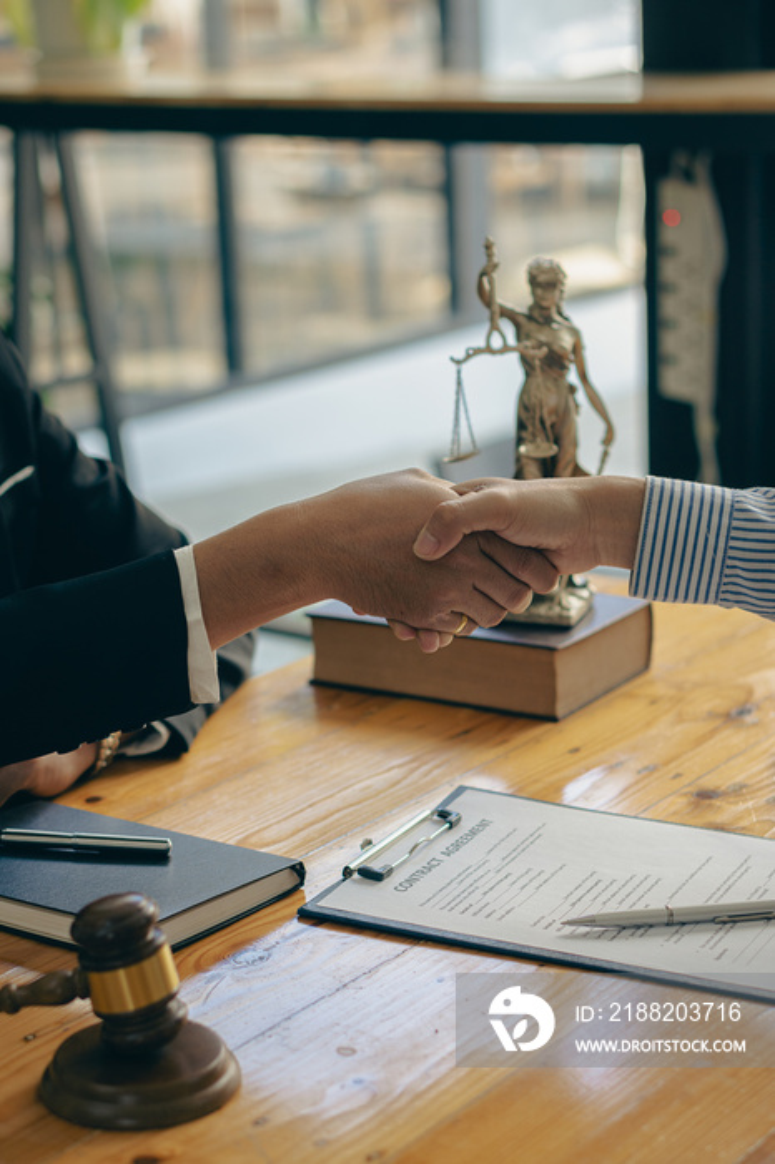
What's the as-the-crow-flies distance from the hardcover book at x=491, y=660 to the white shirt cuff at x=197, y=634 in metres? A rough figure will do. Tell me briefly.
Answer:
Roughly 0.3 meters.
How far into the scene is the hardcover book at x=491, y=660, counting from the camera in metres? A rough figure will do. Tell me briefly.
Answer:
Its depth is about 1.6 meters.
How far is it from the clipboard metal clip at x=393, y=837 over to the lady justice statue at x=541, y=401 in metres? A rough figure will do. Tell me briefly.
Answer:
The distance is about 0.4 meters.
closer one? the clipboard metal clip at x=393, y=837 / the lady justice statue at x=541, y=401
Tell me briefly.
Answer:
The clipboard metal clip is the nearer one.
